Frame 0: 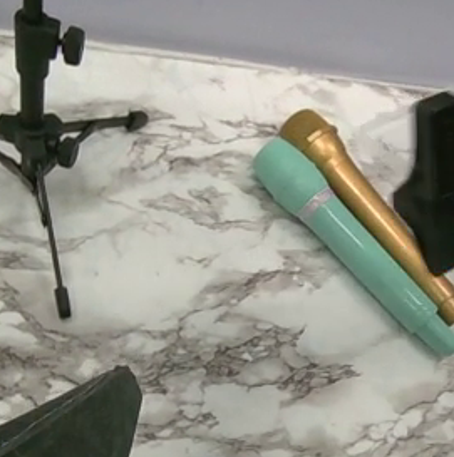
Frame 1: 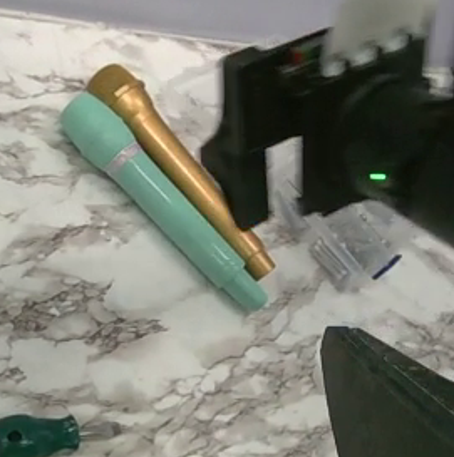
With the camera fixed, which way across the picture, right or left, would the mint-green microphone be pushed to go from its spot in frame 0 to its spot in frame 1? left
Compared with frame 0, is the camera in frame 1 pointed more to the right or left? right
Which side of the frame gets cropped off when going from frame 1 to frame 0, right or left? right
